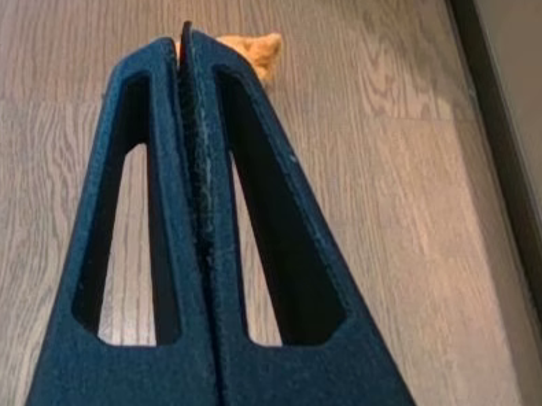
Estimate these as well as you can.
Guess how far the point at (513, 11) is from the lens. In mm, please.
901 millimetres.
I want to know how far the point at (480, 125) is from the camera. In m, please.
0.974 metres.
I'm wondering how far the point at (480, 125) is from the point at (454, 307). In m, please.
0.219 metres.
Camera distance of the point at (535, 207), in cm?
86.8 centimetres.
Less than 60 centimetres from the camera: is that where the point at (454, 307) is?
No.
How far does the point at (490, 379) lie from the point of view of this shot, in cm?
82.6 centimetres.
